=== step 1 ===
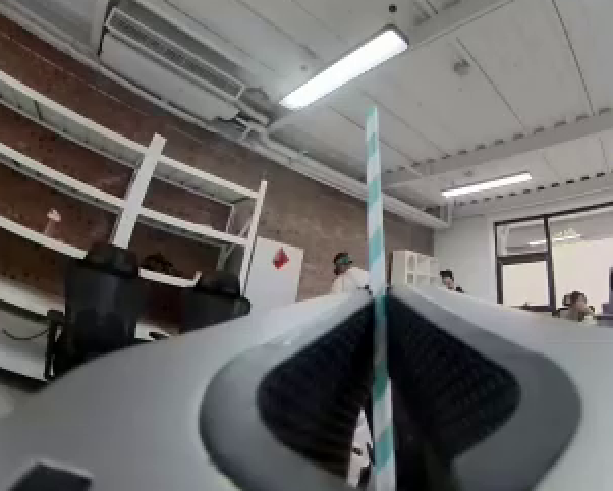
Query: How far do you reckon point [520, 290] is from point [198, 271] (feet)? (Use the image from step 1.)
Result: Approx. 13.6 ft.
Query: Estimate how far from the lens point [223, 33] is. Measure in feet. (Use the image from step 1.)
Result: Approx. 6.2 ft.
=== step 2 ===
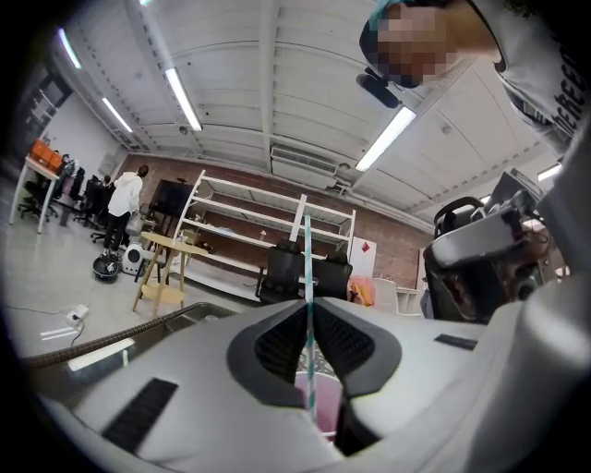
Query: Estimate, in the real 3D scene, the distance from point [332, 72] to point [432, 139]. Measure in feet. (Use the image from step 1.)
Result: Approx. 5.4 ft.
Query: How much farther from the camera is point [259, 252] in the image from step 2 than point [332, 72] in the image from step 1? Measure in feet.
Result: 2.3 ft.
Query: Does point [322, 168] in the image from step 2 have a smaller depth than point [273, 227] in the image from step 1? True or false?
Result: True.
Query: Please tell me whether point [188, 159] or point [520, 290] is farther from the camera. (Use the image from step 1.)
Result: Point [520, 290].
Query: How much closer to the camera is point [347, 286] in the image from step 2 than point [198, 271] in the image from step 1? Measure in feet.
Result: 3.1 ft.
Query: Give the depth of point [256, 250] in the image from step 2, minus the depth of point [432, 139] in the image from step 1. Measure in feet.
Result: -1.6 ft.
